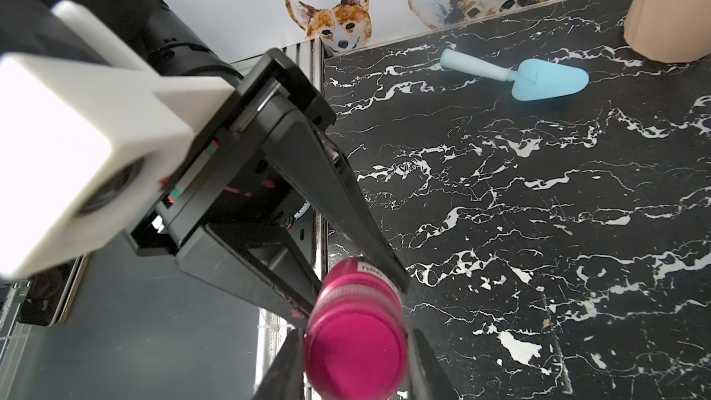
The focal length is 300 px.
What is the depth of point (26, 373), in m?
0.46
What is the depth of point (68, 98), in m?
0.05
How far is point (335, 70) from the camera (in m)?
0.54
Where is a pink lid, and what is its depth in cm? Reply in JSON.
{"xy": [357, 335], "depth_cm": 8.5}
